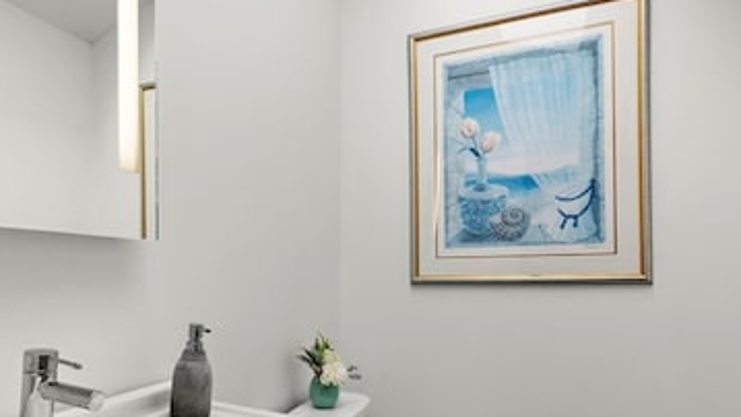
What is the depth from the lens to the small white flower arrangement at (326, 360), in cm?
170.7
